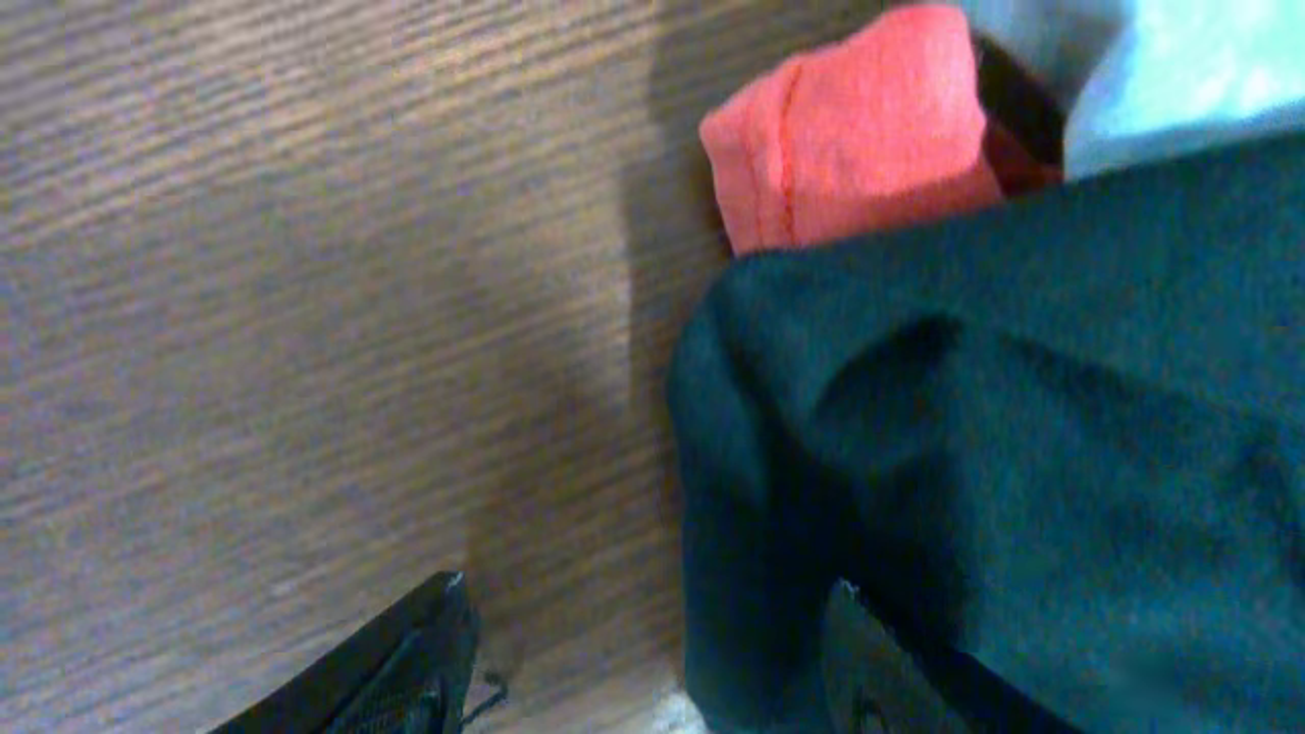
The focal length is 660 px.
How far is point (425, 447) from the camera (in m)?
0.101
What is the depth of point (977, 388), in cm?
8.1
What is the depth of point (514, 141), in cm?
10.6
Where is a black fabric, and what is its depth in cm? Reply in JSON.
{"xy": [989, 390], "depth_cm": 8.1}
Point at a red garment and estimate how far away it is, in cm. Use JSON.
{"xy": [845, 139], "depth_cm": 8.9}
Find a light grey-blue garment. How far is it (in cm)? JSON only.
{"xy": [1171, 74], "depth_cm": 7.7}
